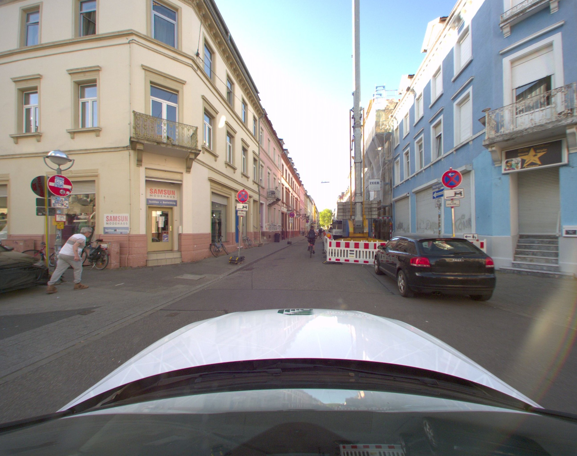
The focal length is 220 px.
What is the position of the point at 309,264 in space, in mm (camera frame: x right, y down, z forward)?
(745, 1645, 9543)

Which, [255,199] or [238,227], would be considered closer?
[238,227]

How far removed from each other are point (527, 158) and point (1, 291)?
14.6 meters

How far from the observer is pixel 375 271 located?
7.60 meters

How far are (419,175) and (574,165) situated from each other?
768cm

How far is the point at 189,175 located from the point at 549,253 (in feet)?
44.1

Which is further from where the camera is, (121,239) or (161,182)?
(161,182)

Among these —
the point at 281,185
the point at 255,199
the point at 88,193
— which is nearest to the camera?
the point at 88,193

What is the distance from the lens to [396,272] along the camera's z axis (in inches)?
213

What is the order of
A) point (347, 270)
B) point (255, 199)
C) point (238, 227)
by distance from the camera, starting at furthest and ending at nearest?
1. point (255, 199)
2. point (238, 227)
3. point (347, 270)

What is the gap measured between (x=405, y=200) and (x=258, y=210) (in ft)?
39.1

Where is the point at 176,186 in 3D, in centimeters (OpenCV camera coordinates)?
(-541, -188, 1010)

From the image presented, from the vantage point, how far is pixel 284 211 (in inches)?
1231

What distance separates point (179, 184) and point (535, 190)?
46.5 ft

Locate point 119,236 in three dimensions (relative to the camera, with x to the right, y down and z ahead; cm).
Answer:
(-677, 37, 846)

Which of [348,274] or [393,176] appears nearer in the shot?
[348,274]

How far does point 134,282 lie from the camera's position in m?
6.43

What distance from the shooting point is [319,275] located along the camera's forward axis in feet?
23.5

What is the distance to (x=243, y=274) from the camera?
778cm

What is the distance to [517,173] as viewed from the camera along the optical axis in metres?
8.12

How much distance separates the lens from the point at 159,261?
8.73 metres

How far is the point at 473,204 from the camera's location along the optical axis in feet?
28.9

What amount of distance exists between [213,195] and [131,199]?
4091 millimetres
